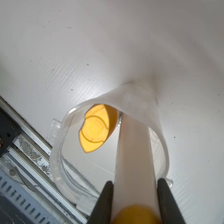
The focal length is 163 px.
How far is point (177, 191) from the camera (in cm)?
25.7
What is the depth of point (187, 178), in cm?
25.2
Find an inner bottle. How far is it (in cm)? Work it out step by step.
Pixel: (94, 128)
Edges: (82, 124), (111, 133)
Size in pixels = sqrt((111 - 82)**2 + (133 - 124)**2) = 30 px
Real size ~ 2.4 cm
Distance from the camera = focal length * real size / size in pixels = 163 * 2.4 / 30 = 13.0 cm
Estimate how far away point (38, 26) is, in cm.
23.2
